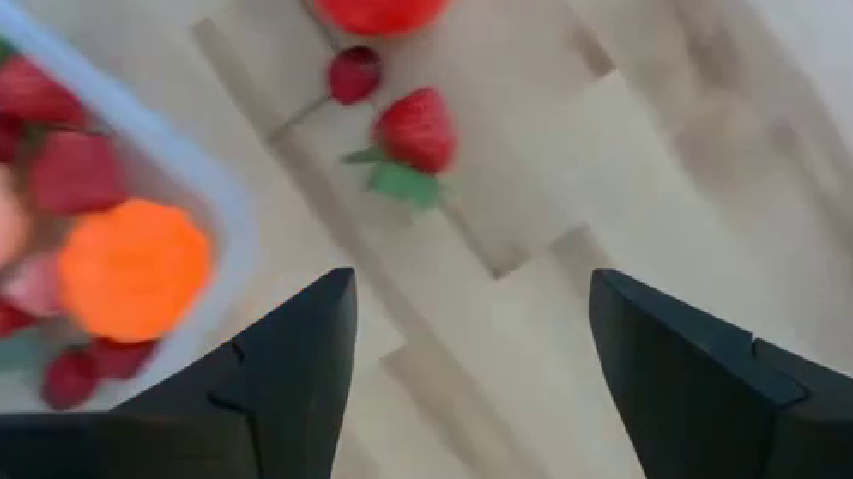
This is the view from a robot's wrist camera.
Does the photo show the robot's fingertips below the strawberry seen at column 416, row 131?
Yes.
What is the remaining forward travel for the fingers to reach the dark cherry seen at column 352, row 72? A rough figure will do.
11 cm.
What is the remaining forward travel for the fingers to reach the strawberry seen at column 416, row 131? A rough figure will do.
10 cm.
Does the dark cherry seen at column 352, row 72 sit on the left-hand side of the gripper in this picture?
Yes.
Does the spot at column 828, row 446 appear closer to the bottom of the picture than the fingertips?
Yes.
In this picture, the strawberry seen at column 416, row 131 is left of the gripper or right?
Looks like left.
